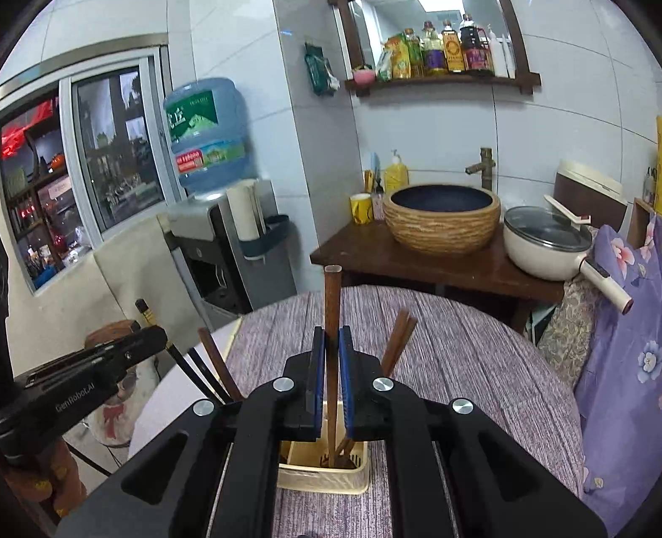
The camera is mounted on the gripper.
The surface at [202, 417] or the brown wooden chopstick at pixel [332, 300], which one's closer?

the surface at [202, 417]

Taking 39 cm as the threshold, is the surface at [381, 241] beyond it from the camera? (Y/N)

Y

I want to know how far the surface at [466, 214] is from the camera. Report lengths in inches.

23 in

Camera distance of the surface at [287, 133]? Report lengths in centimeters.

73 cm

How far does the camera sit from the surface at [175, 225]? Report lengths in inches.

32 in

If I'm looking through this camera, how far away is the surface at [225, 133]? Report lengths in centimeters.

69 cm

